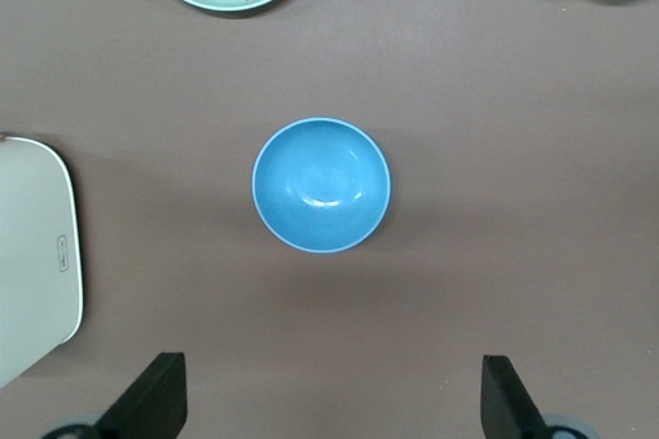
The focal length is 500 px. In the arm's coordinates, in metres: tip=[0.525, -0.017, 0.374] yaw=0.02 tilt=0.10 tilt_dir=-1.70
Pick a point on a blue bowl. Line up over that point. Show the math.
Blue bowl: pixel (321, 174)
Spot straight below the gripper: (363, 172)
Gap right in the picture ≈ -0.044 m
Gap up in the picture ≈ -0.002 m
Picture right, in the arm's axes = (cos(yaw), sin(yaw)) = (cos(0.02), sin(0.02)) = (1.000, 0.020)
Picture up, in the arm's axes = (-sin(yaw), cos(yaw)) = (-0.020, 1.000)
Move = gap right · picture right + gap up · picture up = -0.044 · (1.000, 0.020) + (-0.002) · (-0.020, 1.000) = (-0.044, -0.003) m
New position = tip + move = (0.525, -0.017) + (-0.044, -0.003) = (0.481, -0.020) m
Length of the move = √((-0.044)² + (-0.003)²) = 0.044 m
Lined up before moving (within 0.02 m)? 0.044 ≥ 0.02, so no
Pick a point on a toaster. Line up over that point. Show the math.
Toaster: pixel (14, 238)
Spot straight below the gripper: (363, 172)
Gap right in the picture ≈ -0.309 m
Gap up in the picture ≈ -0.039 m
Picture right, in the arm's axes = (cos(yaw), sin(yaw)) = (cos(0.02), sin(0.02)) = (1.000, 0.020)
Picture up, in the arm's axes = (-sin(yaw), cos(yaw)) = (-0.020, 1.000)
Move = gap right · picture right + gap up · picture up = -0.309 · (1.000, 0.020) + (-0.039) · (-0.020, 1.000) = (-0.308, -0.045) m
New position = tip + move = (0.525, -0.017) + (-0.308, -0.045) = (0.217, -0.062) m
Length of the move = √((-0.308)² + (-0.045)²) = 0.311 m
Lined up before moving (within 0.02 m)? 0.311 ≥ 0.02, so no
